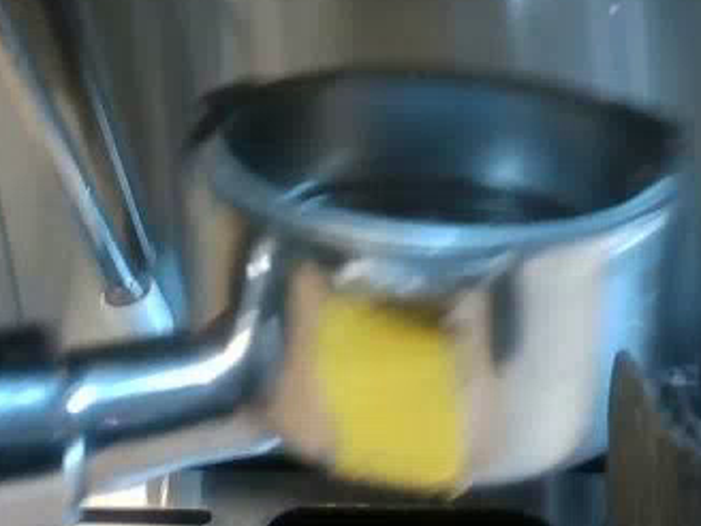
Does the holder at [466, 274] lie beyond 81 millimetres of the camera?
1. Yes
2. No
1
Does pixel [131, 155] lie beyond 500 millimetres of the camera?
1. No
2. Yes
1
Does pixel [340, 28] lie beyond 400 millimetres of the camera?
1. Yes
2. No
2
Does pixel [65, 274] lie beyond 100 millimetres of the camera?
1. No
2. Yes
2
Does pixel [616, 88] lie beyond 100 millimetres of the camera?
1. Yes
2. No
1
Does pixel [313, 48] lie beyond 100 millimetres of the camera?
1. No
2. Yes
2
